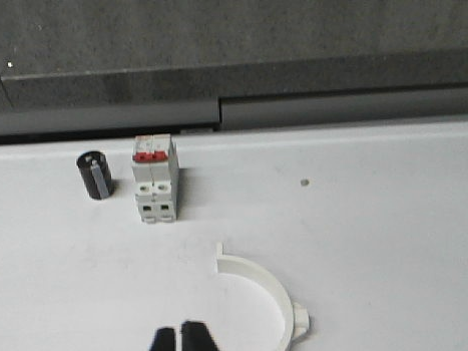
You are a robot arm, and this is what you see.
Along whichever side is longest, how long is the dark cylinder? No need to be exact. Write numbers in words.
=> Five centimetres
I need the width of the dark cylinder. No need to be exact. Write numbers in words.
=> Three centimetres
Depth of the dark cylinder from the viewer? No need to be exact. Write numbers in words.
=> Forty-nine centimetres
